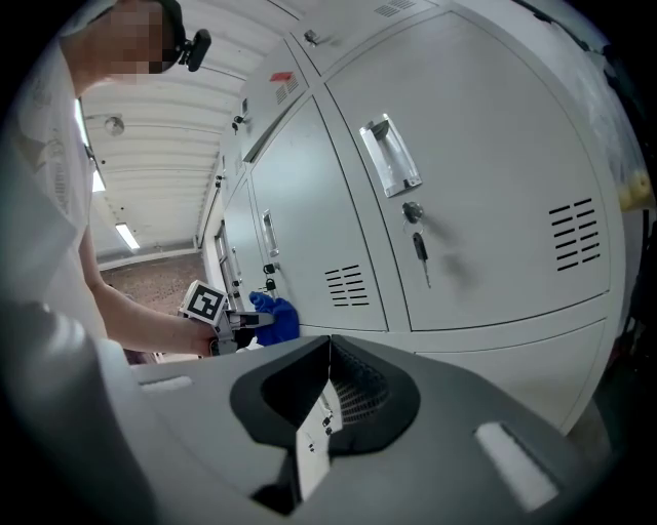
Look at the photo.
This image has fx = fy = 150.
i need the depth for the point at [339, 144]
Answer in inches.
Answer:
7.5 inches
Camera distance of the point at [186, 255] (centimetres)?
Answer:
327.9 centimetres
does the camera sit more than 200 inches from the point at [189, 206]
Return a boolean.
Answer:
false
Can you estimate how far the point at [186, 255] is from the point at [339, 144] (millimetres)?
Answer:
4965 millimetres
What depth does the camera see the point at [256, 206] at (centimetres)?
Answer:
36.7 centimetres
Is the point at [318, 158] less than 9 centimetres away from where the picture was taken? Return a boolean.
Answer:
false
